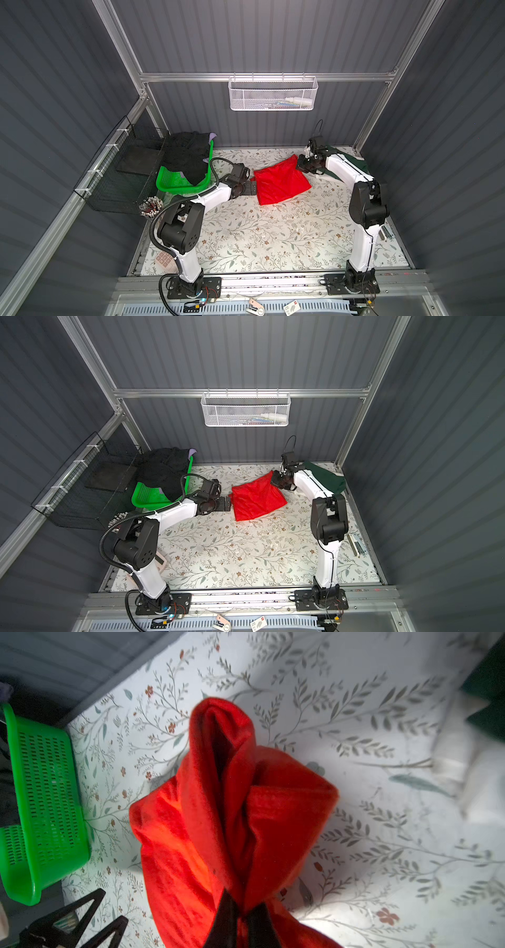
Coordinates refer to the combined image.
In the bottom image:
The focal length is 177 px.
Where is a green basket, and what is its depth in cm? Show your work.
Location: (40, 796)
Endpoints: (44, 888), (48, 725)
Apparent size = sqrt((48 - 44)**2 + (888 - 725)**2) = 163 px
Real size ~ 31.3 cm
Depth = focal length * real size / apparent size = 177 * 31.3 / 163 = 34.0 cm
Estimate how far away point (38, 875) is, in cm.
31.5
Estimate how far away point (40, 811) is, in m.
0.344
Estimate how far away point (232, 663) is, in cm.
21.0
